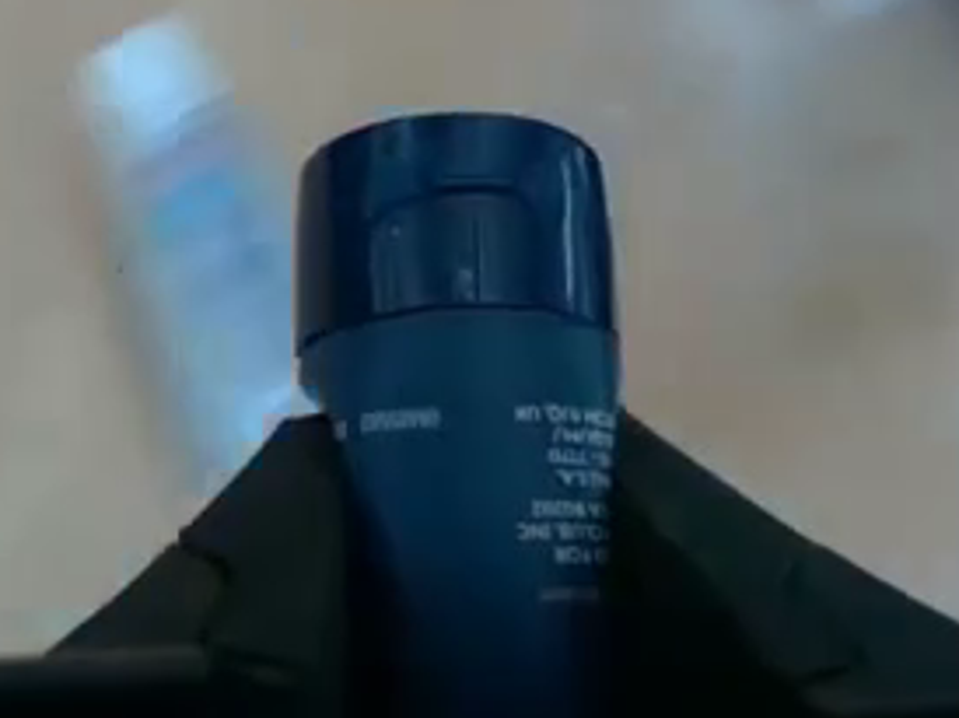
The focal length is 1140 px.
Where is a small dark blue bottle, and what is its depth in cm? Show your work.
Pixel: (453, 408)
Endpoints: (344, 498), (610, 481)
Span in the image = sqrt((610 - 344)^2 + (498 - 481)^2) = 267 px
Physical span: about 2.0 cm
Distance = focal length * physical span / span in the image = 1140 * 2.0 / 267 = 8.5 cm
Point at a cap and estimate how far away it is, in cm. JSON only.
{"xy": [453, 225], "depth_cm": 8.9}
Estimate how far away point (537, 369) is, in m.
0.086
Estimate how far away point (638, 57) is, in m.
0.316
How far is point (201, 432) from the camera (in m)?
0.190
